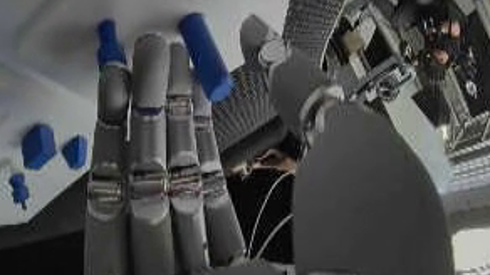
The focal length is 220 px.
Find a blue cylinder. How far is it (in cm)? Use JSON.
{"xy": [213, 77], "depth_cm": 11.0}
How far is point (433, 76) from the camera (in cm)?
223.3
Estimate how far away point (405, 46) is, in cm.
220.7
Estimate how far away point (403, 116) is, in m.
3.176
